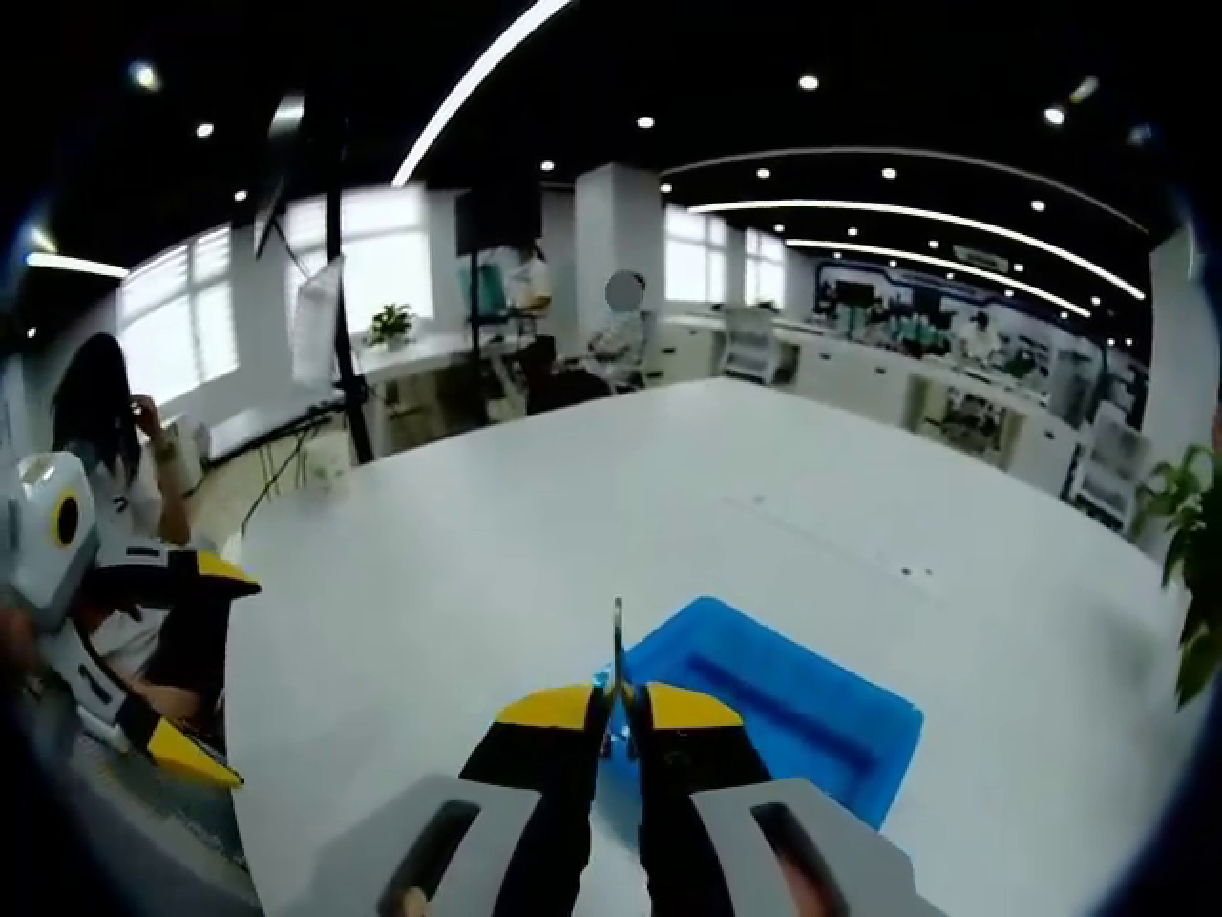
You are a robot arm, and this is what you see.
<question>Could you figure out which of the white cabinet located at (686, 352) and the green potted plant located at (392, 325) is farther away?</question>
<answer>white cabinet</answer>
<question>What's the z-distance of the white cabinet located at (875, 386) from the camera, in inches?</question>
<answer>79.9</answer>
